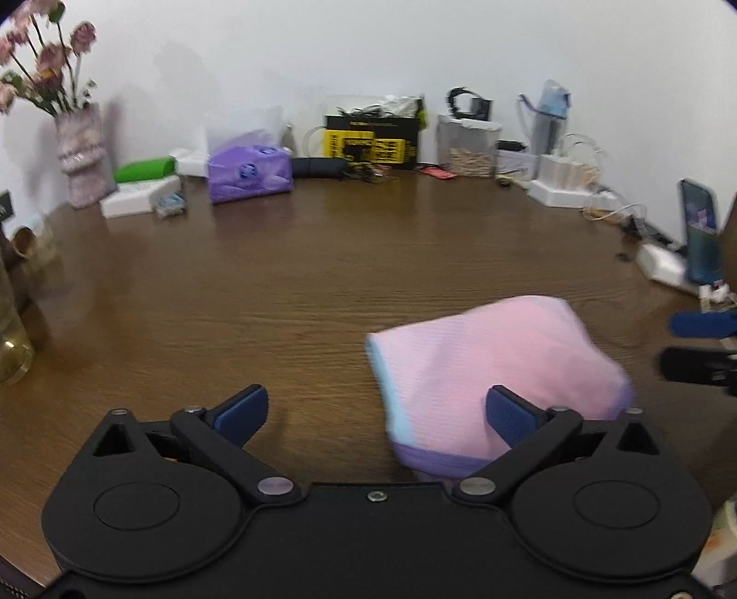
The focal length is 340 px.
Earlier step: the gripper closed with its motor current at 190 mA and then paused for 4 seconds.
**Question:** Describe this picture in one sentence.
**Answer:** A gripper with blue-padded fingers is over a brown wooden table with a cloth near it and assorted items, including a vase of flowers, along the far edges.

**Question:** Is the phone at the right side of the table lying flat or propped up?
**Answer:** Propped upright

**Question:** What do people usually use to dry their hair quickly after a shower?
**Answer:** A hair dryer

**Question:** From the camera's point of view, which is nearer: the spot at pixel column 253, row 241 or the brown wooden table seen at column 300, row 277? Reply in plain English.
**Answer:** I'd say the brown wooden table seen at column 300, row 277.

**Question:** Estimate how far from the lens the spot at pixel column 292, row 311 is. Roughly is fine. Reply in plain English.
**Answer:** That's 27 cm.

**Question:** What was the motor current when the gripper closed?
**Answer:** 190 mA

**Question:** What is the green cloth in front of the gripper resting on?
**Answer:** The cloth is mostly pink, not green, and it rests on the wooden table.

